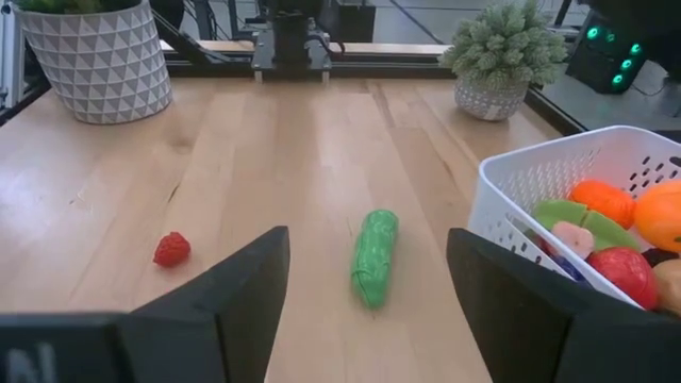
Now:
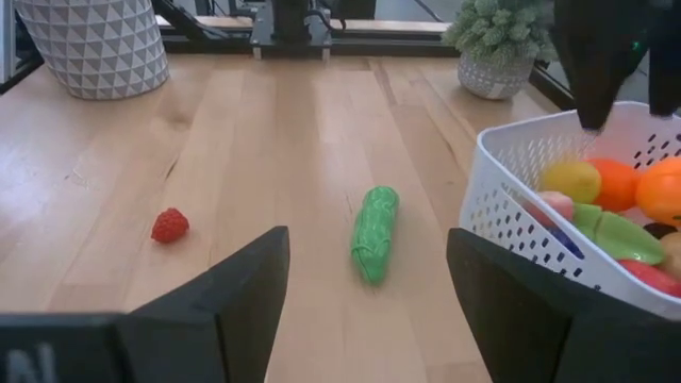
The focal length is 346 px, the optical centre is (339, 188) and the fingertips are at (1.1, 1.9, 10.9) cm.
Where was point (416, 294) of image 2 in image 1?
[416, 317]
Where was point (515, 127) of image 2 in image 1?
[516, 154]
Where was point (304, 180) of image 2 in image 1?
[304, 203]
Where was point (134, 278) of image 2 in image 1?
[137, 301]
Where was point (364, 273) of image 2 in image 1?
[364, 297]
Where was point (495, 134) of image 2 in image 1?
[496, 162]
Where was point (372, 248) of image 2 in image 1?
[371, 271]
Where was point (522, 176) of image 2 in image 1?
[523, 202]
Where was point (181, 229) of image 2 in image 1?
[183, 253]
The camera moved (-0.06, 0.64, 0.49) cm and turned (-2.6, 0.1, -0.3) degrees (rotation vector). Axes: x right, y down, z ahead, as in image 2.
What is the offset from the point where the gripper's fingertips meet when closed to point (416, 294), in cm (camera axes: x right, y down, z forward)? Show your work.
Match in image 1: (416, 317)
Lens distortion: small
With the camera's turn undone = (416, 317) rotated by (2.6, -0.1, 0.3) degrees = (414, 300)
Shift in y = 300 − 294 = 6 px, too small to triangulate
Depth ≈ 24.9 cm
Right of the camera = (x − centre x) × depth / focal length = (416 − 339) × 24.9 / 346 = 5.5 cm
Down from the camera = (y − centre y) × depth / focal length = (294 − 188) × 24.9 / 346 = 7.6 cm
From the fingertips = (right, down, depth) − fingertips = (5.5, 7.6, 24.9) − (1.1, 1.9, 10.9) = (4.4, 5.7, 14.0) cm
Between the fingers? no
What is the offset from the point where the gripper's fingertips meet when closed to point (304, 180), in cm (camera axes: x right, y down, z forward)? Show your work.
Match in image 1: (304, 203)
Lens distortion: small
With the camera's turn undone = (304, 203) rotated by (2.6, -0.1, 0.3) degrees = (303, 187)
Shift in y = 187 − 180 = 7 px, too small to triangulate
Depth ≈ 33.2 cm
Right of the camera = (x − centre x) × depth / focal length = (304 − 339) × 33.2 / 346 = -3.4 cm
Down from the camera = (y − centre y) × depth / focal length = (180 − 188) × 33.2 / 346 = -0.8 cm
From the fingertips = (right, down, depth) − fingertips = (-3.4, -0.8, 33.2) − (1.1, 1.9, 10.9) = (-4.5, -2.7, 22.3) cm
Between the fingers? no
